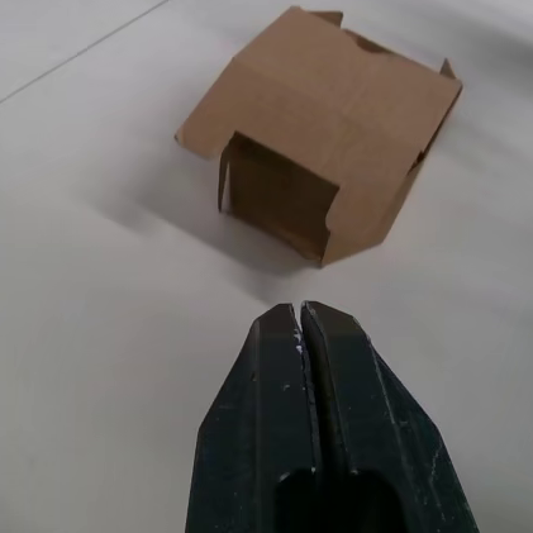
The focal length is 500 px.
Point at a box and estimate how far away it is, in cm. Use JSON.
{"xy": [320, 120], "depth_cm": 22.8}
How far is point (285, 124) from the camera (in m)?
0.226
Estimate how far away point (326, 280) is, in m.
0.250
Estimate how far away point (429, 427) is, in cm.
6.5
